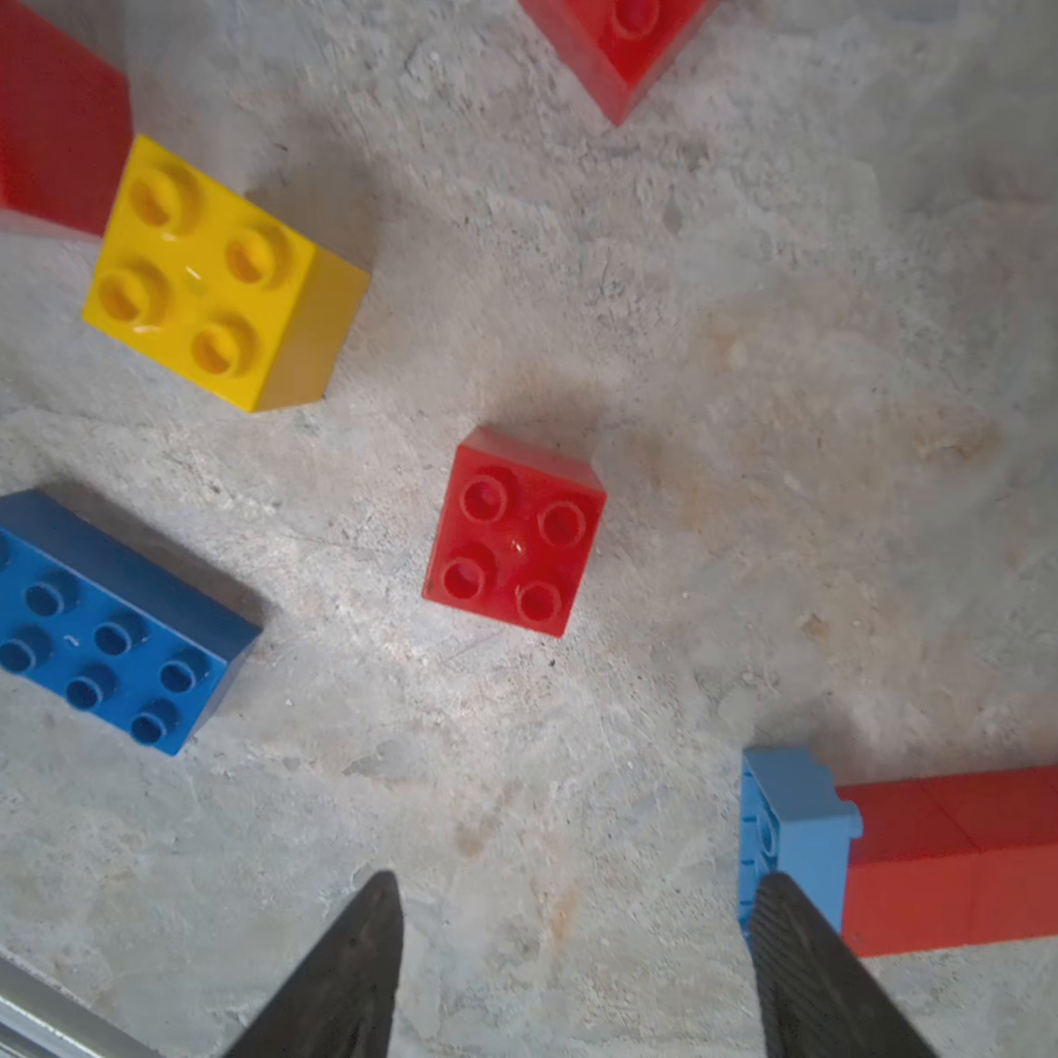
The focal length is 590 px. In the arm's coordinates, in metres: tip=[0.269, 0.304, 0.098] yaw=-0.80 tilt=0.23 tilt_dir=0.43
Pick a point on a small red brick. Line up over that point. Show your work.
Small red brick: at (516, 531)
Going straight down, the gripper lands at: (563, 667)
Gap right in the image ~ -0.012 m
Gap up in the image ~ 0.046 m
Image right, in the arm's axes = (cos(yaw), sin(yaw)) = (cos(-0.80), sin(-0.80)) = (0.697, -0.717)
Image up, in the arm's axes = (-sin(yaw), cos(yaw)) = (0.717, 0.697)
Move = gap right * image right + gap up * image up = -0.012 * (0.697, -0.717) + 0.046 * (0.717, 0.697) = (0.025, 0.041) m
Target = tip + move = (0.269, 0.304) + (0.025, 0.041) = (0.294, 0.345) m
Length of the move = sqrt(0.025**2 + 0.041**2) = 0.048 m
Lined up to begin with (within 0.02 m)? 0.048 >= 0.02, so no
